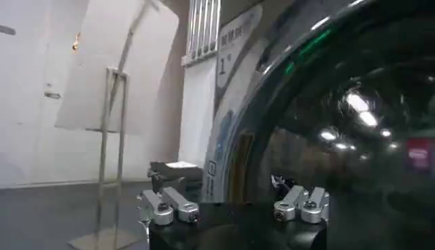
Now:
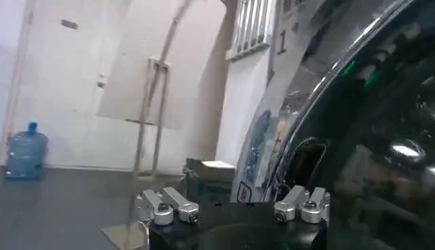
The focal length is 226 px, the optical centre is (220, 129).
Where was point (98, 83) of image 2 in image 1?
[45, 93]
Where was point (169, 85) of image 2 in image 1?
[128, 93]
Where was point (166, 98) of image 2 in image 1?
[127, 105]
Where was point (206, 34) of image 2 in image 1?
[161, 44]
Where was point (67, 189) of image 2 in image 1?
[19, 208]
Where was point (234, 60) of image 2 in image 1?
[190, 66]
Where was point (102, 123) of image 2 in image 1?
[54, 135]
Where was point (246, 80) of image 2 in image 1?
[202, 84]
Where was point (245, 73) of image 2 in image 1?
[201, 78]
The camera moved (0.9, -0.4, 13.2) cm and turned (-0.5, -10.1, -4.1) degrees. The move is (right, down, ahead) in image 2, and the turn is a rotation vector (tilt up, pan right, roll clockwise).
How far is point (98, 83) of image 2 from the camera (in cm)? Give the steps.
Match in image 1: (45, 93)
Lens distortion: small
Without the rotation = (45, 93) rotated by (0.5, 10.1, 4.1) degrees = (104, 85)
Disparity in x = 104 − 98 = 6 px, too small to triangulate
Estimated depth ≈ 287.2 cm
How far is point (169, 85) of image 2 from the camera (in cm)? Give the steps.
Match in image 1: (128, 93)
Lens distortion: small
Without the rotation = (128, 93) rotated by (0.5, 10.1, 4.1) degrees = (174, 88)
Disparity in x = 174 − 169 = 5 px, too small to triangulate
Estimated depth ≈ 151.5 cm
